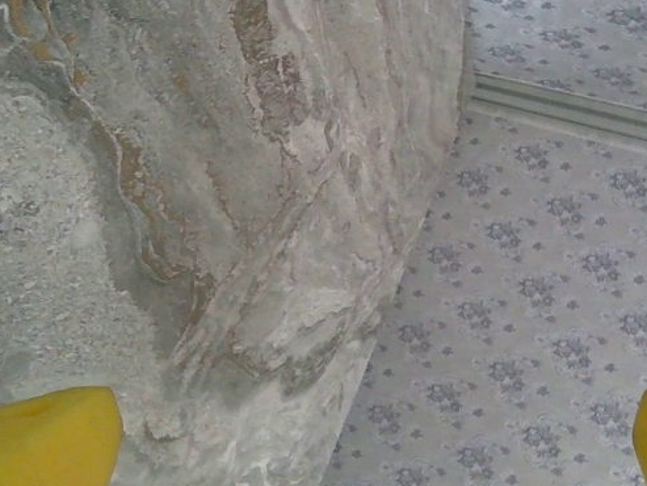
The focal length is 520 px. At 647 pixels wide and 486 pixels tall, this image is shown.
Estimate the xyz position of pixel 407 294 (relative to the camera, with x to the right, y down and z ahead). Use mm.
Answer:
(118, 72, 720)

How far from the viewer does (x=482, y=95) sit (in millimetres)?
711

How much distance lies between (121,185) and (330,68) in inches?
6.54

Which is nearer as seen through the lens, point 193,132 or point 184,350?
point 193,132

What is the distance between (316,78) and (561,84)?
0.466 m

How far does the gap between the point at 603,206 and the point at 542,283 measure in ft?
0.421

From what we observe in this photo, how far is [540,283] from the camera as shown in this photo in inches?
25.95

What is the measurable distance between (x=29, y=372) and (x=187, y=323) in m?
0.088

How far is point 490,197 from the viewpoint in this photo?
0.701 m

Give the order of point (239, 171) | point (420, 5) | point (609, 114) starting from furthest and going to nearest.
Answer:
point (609, 114) → point (420, 5) → point (239, 171)

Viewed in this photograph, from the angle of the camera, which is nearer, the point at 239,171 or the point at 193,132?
the point at 193,132

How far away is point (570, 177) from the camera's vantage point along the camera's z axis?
666 millimetres

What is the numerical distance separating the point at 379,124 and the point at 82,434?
378mm

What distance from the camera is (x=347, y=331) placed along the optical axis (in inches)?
21.19

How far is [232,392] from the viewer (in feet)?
1.195

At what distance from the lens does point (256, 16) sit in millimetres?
251

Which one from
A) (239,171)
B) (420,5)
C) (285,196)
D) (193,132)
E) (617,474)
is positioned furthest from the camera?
(617,474)

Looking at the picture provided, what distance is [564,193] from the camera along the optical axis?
2.183ft

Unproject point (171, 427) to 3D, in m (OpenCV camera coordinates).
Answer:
(-0.088, 0.107, 0.312)

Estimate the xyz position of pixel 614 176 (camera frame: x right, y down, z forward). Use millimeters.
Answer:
(385, -87, 645)

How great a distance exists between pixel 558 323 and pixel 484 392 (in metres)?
0.130

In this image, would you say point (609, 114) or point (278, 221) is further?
point (609, 114)

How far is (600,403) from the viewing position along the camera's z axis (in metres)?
0.611
